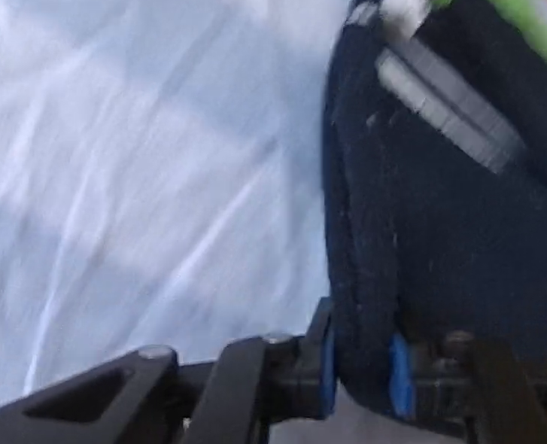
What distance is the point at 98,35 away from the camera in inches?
6.91

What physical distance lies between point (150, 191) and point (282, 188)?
52mm

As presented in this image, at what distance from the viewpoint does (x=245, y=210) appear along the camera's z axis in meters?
0.19

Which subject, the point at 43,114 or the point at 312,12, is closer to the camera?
the point at 43,114

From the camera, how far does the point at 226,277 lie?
0.18 metres

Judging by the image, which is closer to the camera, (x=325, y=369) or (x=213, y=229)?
(x=325, y=369)

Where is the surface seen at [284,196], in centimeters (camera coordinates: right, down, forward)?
(0.4, -0.9, 20.1)

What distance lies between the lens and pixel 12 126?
0.15 meters

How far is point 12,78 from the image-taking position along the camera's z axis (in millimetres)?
153

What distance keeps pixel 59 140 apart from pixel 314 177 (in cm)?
9.7

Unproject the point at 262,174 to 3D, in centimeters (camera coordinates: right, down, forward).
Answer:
(-0.4, -1.7, 19.9)

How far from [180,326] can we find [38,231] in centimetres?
4.9

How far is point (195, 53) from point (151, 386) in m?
0.14

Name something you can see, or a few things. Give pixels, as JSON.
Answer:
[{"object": "navy garment", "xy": [468, 191]}]

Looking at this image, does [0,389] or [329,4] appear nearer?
[0,389]

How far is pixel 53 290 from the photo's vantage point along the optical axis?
14.4 cm

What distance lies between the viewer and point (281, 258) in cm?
19.2

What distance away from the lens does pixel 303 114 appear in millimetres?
221
